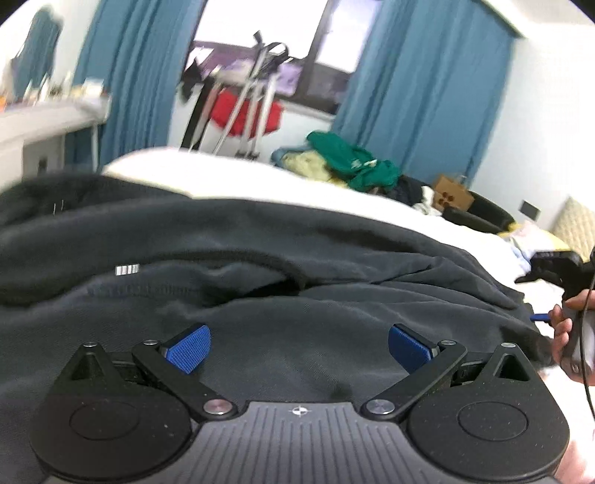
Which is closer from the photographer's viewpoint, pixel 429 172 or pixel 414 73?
pixel 414 73

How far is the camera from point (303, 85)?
67.61 inches

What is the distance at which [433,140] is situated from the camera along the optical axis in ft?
6.143

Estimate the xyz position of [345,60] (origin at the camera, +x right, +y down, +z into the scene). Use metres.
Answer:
(0.301, -1.464, 1.640)

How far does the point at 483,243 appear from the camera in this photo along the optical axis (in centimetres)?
82.5

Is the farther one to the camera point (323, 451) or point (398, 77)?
point (398, 77)

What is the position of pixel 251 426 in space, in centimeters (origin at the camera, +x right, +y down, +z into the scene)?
(-1.2, 3.8, 5.6)

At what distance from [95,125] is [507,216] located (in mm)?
2838

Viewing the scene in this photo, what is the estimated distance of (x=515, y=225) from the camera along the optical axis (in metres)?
1.363

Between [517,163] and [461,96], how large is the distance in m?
0.691

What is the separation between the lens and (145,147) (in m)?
1.507

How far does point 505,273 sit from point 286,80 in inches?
71.55

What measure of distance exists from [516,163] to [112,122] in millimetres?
2967

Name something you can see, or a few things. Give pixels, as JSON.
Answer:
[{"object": "drawcord", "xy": [259, 256]}]

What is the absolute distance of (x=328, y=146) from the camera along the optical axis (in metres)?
1.621

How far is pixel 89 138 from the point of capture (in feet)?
4.288

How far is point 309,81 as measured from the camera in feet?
5.605

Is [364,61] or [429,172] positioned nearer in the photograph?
[364,61]
